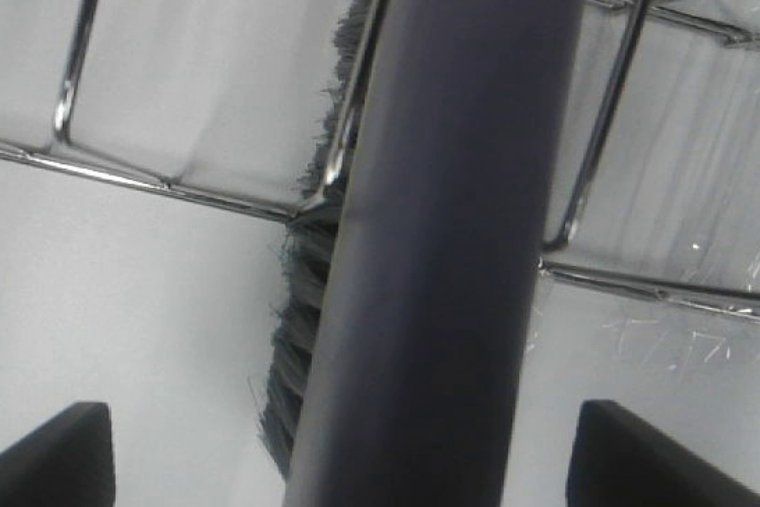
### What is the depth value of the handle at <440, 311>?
9.2 cm

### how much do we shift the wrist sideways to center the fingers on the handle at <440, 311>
1.2 cm to the right

